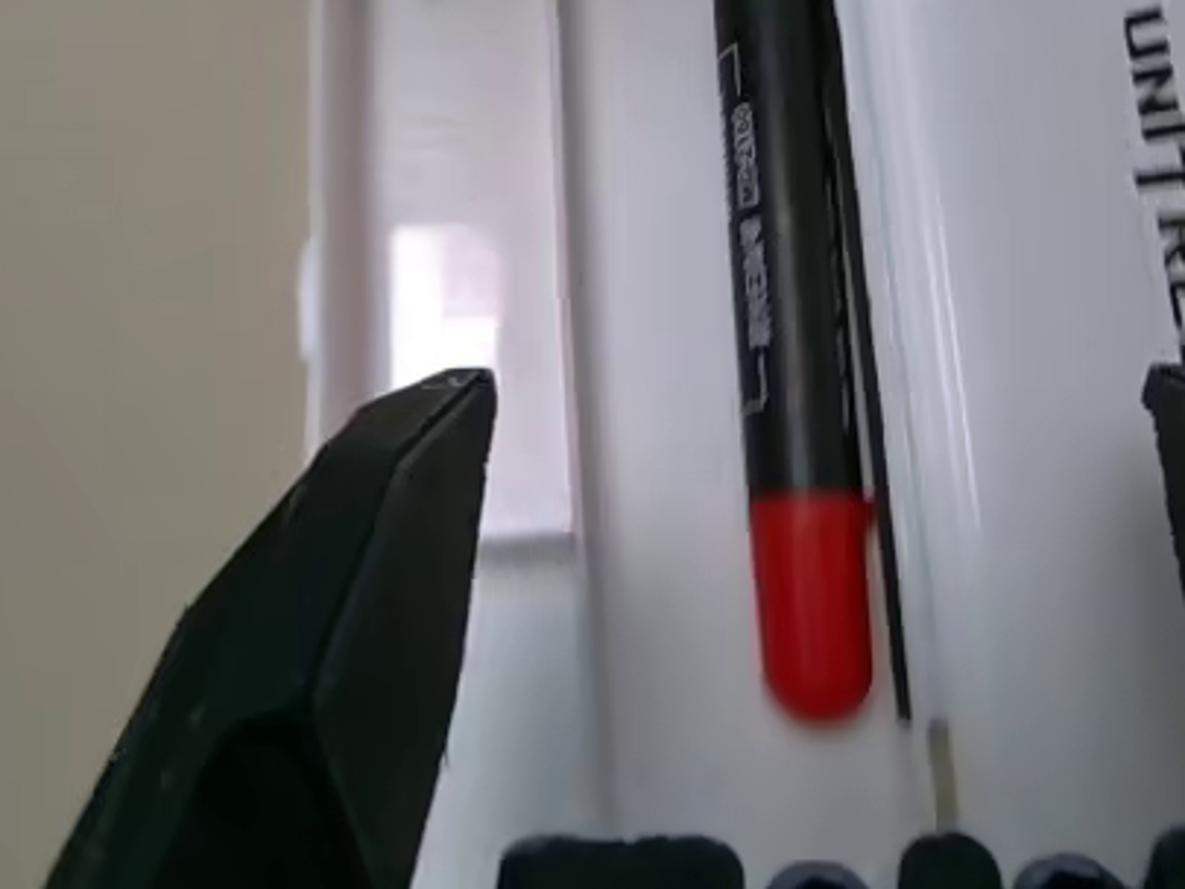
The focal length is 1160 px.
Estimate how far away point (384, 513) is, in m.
0.09
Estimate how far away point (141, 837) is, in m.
0.07
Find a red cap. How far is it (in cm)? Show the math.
Location: (811, 533)
Edges: (811, 492), (811, 720)
Size in the image = 720 - 492 = 228 px
Real size: about 3.3 cm
Distance = focal length * real size / size in the image = 1160 * 3.3 / 228 = 16.8 cm
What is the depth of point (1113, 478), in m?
0.15
